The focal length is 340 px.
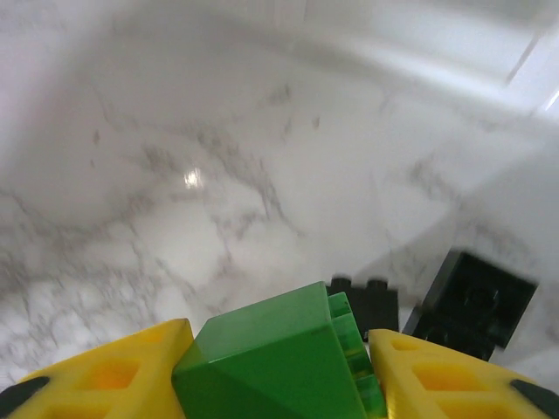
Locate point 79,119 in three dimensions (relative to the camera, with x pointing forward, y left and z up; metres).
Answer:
(0.214, 0.126, 0.059)

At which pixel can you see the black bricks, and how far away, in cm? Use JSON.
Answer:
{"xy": [476, 301], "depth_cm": 14.5}

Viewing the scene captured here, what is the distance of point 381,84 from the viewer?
0.18 meters

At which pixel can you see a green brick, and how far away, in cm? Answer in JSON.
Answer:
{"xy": [271, 345], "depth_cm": 7.1}

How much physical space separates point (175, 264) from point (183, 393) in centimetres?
12.8

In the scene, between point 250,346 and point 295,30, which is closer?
point 250,346

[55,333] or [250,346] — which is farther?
[55,333]

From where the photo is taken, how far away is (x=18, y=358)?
0.21m

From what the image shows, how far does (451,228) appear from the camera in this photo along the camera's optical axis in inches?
6.64

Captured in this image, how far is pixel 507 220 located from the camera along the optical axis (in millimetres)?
164

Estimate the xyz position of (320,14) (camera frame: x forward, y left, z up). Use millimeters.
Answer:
(178, -21, 103)

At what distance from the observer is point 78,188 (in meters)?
0.21

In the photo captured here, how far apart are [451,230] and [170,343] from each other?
0.14m

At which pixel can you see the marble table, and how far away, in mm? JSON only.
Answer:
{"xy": [175, 175], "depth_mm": 199}

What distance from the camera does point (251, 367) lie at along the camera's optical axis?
71 mm

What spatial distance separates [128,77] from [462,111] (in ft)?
0.63

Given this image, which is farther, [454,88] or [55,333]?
[55,333]

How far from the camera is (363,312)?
0.497 ft

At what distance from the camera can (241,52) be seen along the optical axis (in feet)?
0.65

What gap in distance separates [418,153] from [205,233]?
121 millimetres
